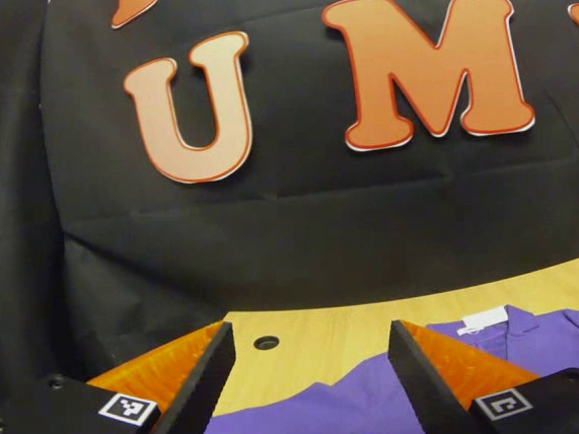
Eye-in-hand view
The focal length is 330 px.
Measured from the camera, point (409, 159) is 56.8 cm away.
The front-to-back separation from point (308, 259) back to point (116, 281) is 13.8 cm.
A straight line from point (308, 259) to point (214, 388) would be 59.0 cm long.
